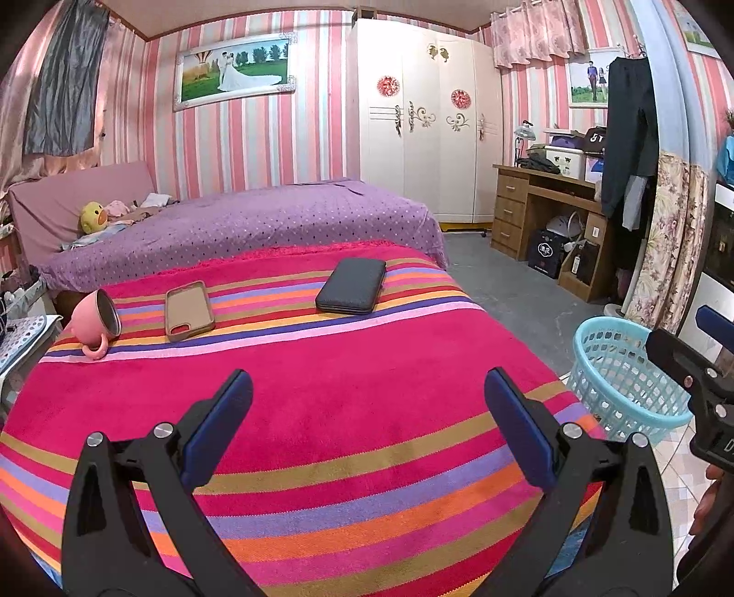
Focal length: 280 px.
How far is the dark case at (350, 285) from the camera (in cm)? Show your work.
Actual span ≈ 8.0 cm
Opposite edges: (325, 283), (380, 288)
Span in the image = √((380 - 325)² + (288 - 283)²) = 55 px
Depth = focal length × actual span / span in the image = 280 × 8.0 / 55 = 40.7 cm
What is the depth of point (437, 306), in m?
0.375
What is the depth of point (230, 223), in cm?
105.4
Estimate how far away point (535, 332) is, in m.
1.166
